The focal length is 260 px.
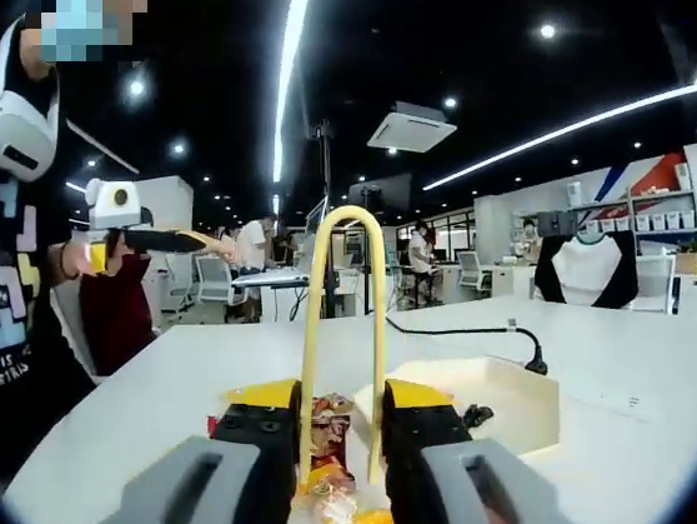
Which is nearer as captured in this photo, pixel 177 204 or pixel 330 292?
pixel 330 292

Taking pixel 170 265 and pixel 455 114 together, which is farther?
pixel 170 265

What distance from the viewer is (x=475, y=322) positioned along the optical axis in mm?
609

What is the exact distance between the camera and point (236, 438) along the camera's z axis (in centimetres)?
5.7

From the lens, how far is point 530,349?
36.6 centimetres

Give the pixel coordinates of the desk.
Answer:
(645, 389)

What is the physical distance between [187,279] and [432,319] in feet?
14.565

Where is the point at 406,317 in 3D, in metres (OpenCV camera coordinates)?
(0.168, 0.158, 0.733)

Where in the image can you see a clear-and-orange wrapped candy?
[347,518]

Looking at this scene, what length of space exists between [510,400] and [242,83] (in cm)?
318.3

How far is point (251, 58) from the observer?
1.857 meters

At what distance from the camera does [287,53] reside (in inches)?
59.18

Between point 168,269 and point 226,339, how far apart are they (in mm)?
3940

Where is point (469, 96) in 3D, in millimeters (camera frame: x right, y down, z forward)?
(1498, -2028, 2514)

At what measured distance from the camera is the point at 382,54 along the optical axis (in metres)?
1.964

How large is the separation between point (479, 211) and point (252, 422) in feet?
21.262

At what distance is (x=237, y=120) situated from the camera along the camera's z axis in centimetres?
291.5

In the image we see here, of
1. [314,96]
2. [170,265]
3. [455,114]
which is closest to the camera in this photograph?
[314,96]

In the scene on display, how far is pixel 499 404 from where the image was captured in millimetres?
220
